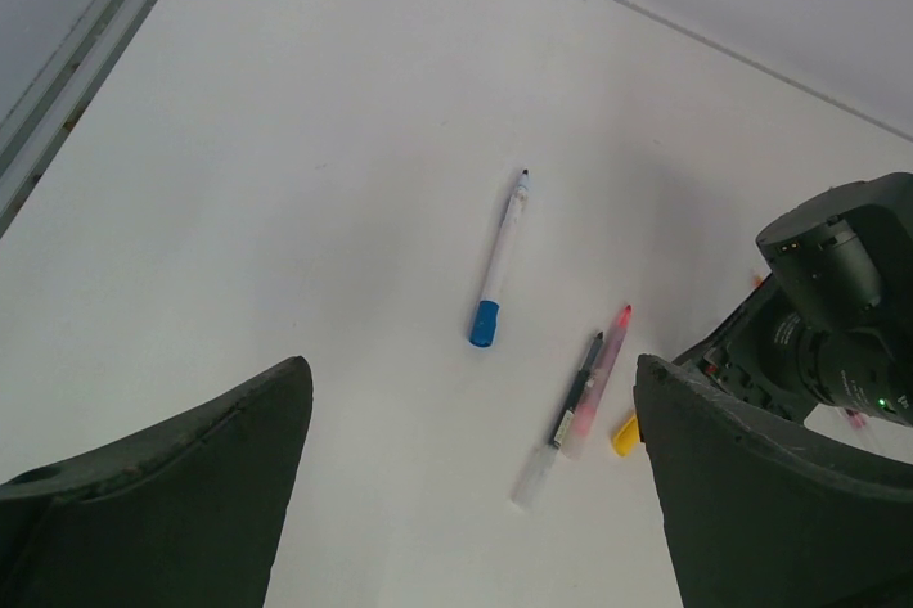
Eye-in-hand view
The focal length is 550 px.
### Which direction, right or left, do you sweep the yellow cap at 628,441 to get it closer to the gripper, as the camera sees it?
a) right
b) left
b

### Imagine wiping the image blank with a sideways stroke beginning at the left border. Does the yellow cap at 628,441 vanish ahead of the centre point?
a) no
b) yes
a

